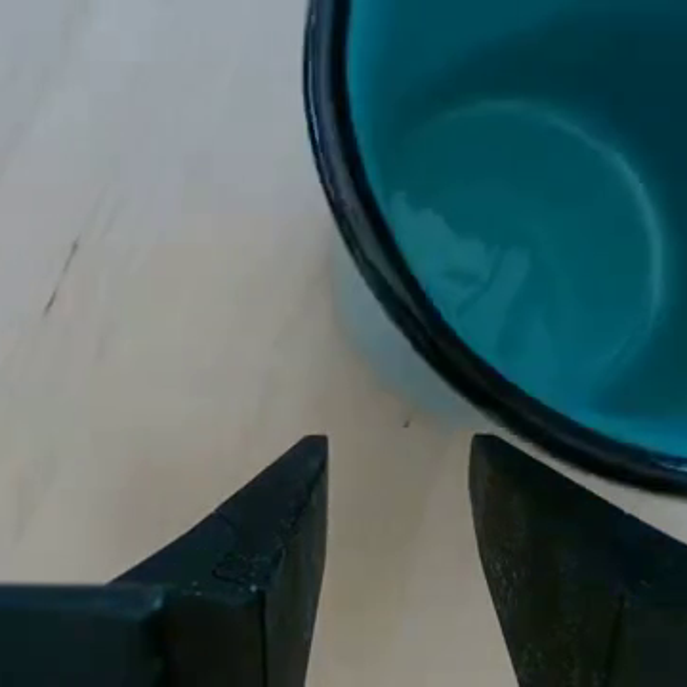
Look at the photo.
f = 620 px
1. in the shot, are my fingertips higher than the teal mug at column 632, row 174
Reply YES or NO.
NO
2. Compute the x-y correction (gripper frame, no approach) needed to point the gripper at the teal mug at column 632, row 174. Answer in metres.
right 0.068, then up 0.043
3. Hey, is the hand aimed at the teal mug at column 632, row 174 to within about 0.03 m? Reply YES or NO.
NO
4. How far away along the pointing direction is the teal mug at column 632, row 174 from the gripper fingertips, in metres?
0.075
